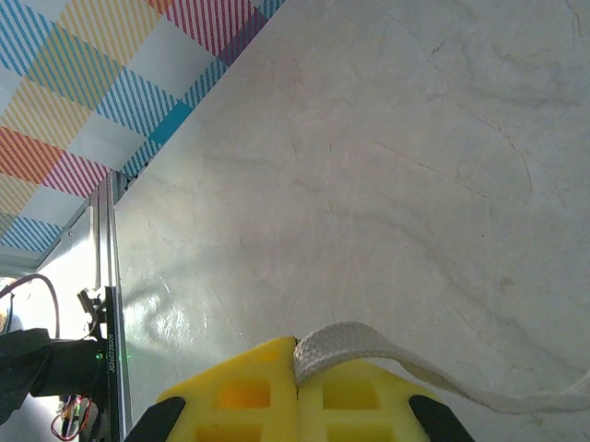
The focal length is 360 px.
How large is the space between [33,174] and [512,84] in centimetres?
65.2

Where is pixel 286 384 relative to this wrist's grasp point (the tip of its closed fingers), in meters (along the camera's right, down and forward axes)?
(-0.002, -0.005, -0.025)

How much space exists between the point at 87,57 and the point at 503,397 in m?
0.559

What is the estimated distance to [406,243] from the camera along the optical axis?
24.5 cm

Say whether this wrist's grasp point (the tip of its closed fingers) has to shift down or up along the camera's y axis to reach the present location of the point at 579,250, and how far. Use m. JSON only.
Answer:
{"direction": "up", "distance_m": 0.020}

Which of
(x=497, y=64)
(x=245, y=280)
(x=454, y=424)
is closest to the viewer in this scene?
(x=454, y=424)

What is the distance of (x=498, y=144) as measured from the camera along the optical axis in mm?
225

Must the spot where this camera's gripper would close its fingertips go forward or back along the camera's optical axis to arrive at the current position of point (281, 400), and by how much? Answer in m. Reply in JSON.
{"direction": "back", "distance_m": 0.030}

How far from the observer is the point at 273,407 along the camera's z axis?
6.2 cm

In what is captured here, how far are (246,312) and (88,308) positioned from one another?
0.263 meters

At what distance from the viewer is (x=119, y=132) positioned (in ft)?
1.852

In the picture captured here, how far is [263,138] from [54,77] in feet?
1.039

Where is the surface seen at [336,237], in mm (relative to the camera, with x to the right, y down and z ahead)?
(36, 12, 282)

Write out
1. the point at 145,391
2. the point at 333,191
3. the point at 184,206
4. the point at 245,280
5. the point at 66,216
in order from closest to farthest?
the point at 333,191, the point at 245,280, the point at 145,391, the point at 184,206, the point at 66,216

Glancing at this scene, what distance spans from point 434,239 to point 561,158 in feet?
0.269

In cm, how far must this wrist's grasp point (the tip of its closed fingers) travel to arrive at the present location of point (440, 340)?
15.3

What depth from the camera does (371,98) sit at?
0.981 feet

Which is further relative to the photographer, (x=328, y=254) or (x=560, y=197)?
(x=328, y=254)

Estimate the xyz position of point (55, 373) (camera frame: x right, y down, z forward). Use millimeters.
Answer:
(-252, 163, 385)

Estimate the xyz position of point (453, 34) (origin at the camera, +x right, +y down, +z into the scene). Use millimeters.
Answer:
(121, -140, 267)

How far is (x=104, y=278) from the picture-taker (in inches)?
20.27

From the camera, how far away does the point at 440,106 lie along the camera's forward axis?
25.8 centimetres

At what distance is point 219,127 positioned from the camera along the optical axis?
43.4 cm

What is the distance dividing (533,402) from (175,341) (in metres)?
0.310

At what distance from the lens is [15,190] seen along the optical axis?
584mm

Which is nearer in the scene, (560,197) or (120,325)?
(560,197)
